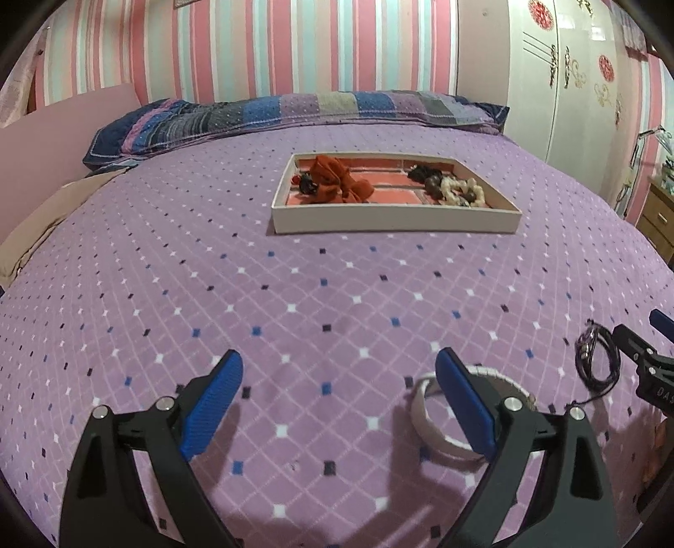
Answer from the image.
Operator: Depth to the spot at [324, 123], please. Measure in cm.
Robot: 94.1 centimetres
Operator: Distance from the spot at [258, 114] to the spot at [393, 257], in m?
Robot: 1.006 metres
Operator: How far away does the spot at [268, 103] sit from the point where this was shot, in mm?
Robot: 913 millimetres
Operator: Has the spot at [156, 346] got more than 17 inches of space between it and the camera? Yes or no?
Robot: no
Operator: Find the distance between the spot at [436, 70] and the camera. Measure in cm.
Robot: 126.7 centimetres
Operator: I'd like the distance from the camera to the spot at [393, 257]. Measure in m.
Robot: 0.259 metres
